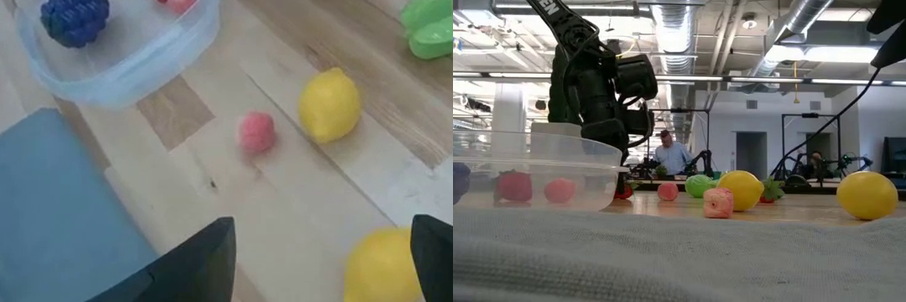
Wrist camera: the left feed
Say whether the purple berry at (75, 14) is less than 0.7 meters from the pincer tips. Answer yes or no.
yes
